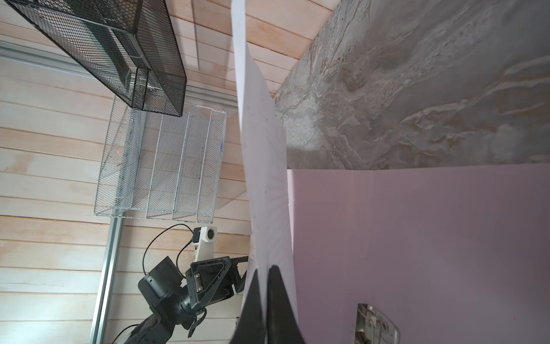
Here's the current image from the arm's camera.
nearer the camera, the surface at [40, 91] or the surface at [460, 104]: the surface at [460, 104]
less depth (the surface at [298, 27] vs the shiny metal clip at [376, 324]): the shiny metal clip at [376, 324]
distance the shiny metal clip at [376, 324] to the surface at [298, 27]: 0.433 m
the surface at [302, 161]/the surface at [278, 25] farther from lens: the surface at [278, 25]
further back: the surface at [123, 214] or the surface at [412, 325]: the surface at [123, 214]
